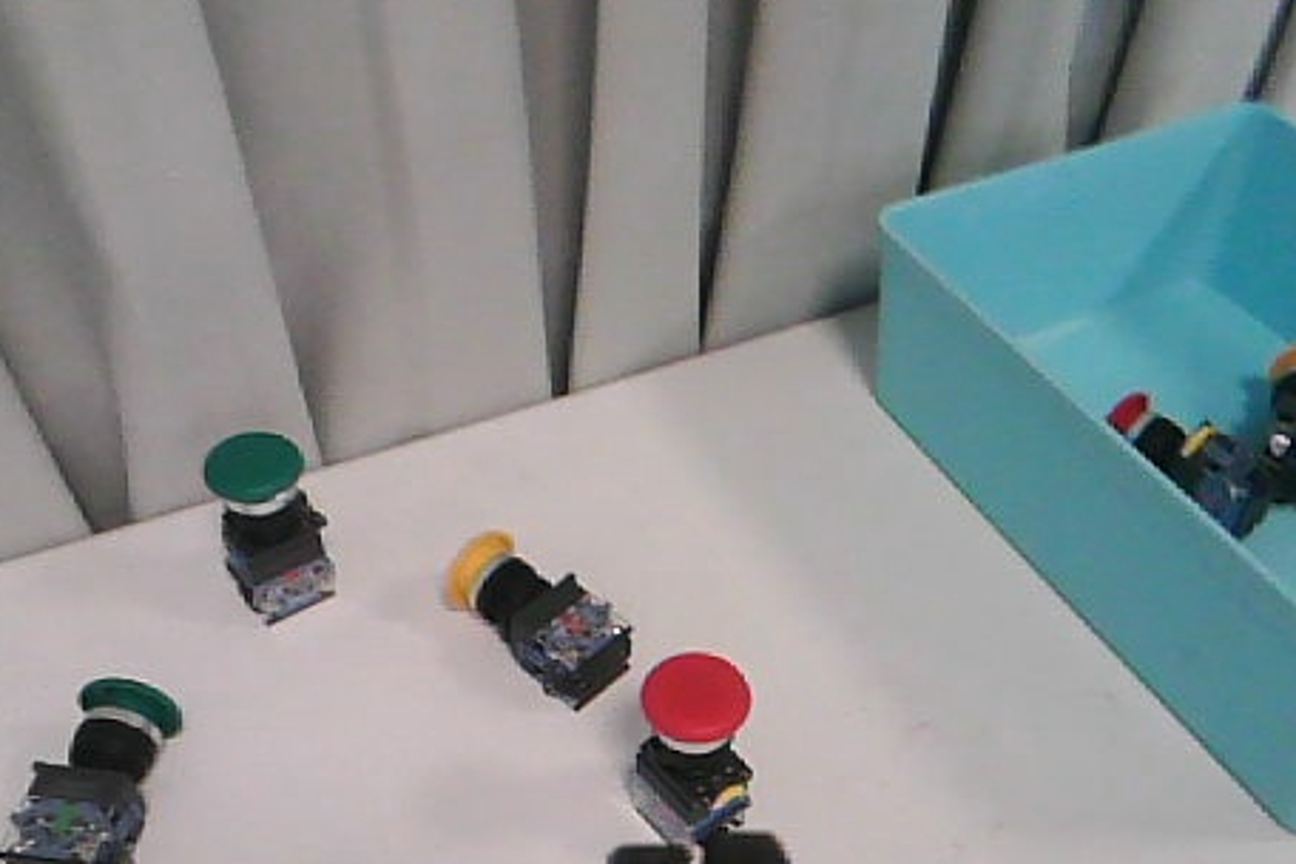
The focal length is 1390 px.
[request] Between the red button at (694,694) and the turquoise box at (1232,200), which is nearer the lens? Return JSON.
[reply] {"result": "red button"}
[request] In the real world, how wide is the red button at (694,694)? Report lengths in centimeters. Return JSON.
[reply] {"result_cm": 3.6}
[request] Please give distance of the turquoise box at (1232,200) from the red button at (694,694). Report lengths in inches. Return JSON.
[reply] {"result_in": 17.6}
